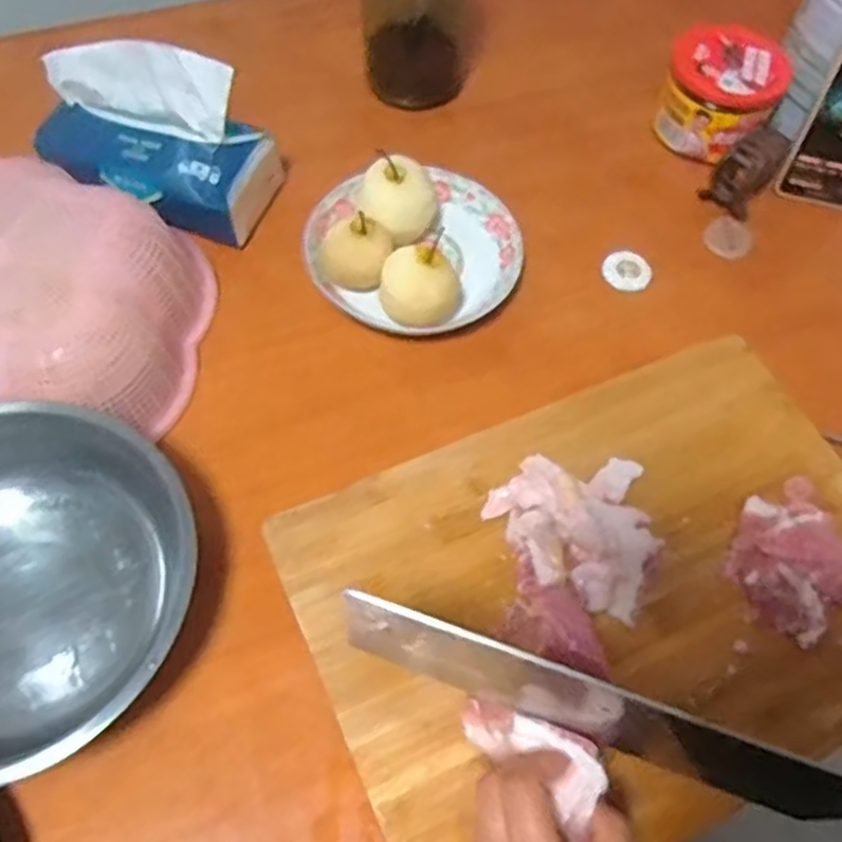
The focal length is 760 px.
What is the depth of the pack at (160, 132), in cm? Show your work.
Opposite edges: (41, 59), (285, 174)
Physical size ≈ 21.8 cm
Apparent size = √((285 − 41)² + (174 − 59)²) = 270 px
Depth = focal length × physical size / apparent size = 760 × 21.8 / 270 = 61.4 cm
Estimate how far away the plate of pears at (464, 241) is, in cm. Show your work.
Opposite edges: (302, 251), (524, 251)
Physical size ≈ 18.0 cm
Apparent size = 524 − 302 = 222 px
Depth = focal length × physical size / apparent size = 760 × 18.0 / 222 = 61.6 cm
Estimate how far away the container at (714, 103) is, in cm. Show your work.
Opposite edges: (741, 26), (706, 164)
Physical size ≈ 13.3 cm
Apparent size = √((741 − 706)² + (164 − 26)²) = 142 px
Depth = focal length × physical size / apparent size = 760 × 13.3 / 142 = 71.2 cm
